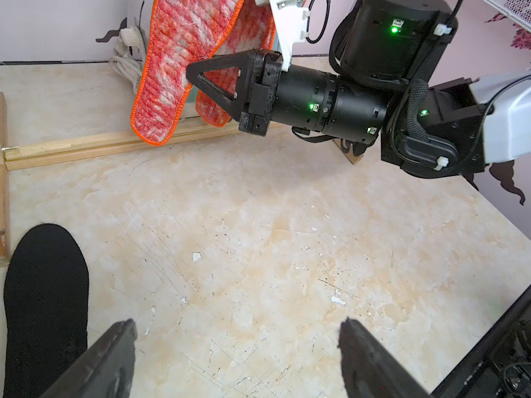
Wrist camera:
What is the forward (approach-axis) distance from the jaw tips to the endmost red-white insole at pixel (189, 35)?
254 millimetres.
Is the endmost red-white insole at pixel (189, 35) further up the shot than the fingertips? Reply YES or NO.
YES.
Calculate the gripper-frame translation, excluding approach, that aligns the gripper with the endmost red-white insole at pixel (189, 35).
44 millimetres to the left, 83 millimetres up.
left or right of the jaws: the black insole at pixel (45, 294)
Left.
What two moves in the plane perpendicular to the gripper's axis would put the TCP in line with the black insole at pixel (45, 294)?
200 millimetres to the left, 148 millimetres down.
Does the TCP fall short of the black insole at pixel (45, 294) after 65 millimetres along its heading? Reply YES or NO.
YES.
